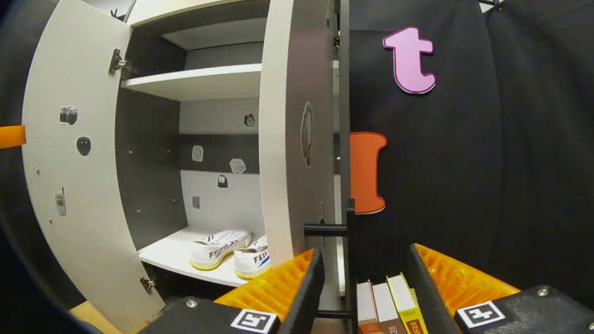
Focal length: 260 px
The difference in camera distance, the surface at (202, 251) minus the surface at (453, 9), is -0.178m.
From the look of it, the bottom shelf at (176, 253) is 0.567m from the camera.
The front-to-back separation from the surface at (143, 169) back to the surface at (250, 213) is 0.133m.
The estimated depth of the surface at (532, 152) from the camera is 0.596m.
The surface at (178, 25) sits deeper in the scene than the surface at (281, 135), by 0.353m.
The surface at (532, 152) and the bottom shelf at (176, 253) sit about 1.144m from each other.
